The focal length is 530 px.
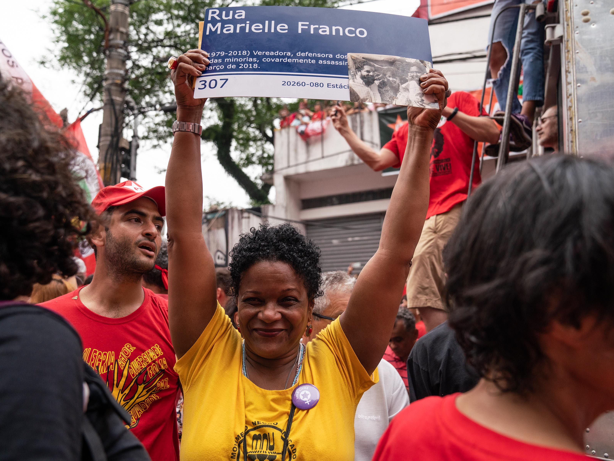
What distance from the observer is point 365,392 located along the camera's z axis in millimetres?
2530

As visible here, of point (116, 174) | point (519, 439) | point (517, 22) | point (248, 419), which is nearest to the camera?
point (519, 439)

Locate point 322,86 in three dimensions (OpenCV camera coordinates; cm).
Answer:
(6, -56, 206)

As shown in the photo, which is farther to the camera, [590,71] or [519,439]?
[590,71]

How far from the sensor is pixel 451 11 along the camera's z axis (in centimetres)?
1223

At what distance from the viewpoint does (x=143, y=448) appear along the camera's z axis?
43.1 inches

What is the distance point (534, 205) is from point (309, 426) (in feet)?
3.93

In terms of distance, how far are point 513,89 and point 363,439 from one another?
7.55 ft

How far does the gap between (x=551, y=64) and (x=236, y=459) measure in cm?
315

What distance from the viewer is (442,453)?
95cm

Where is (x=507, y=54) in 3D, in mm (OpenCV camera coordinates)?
(1670, -1468, 4437)

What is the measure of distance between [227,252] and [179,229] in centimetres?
1224

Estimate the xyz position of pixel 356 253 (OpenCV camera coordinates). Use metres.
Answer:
(1.19, 0.56, 12.85)

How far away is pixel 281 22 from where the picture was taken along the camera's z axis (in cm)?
213

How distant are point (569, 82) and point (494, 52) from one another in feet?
7.91

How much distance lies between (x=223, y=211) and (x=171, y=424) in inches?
445

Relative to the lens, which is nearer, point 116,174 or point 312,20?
point 312,20

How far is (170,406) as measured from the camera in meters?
2.43

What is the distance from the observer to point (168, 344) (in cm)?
251

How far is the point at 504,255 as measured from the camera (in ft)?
2.98

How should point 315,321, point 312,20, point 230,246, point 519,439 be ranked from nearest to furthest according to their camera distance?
point 519,439, point 312,20, point 315,321, point 230,246

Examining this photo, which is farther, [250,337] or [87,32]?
[87,32]

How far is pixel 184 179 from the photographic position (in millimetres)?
1979
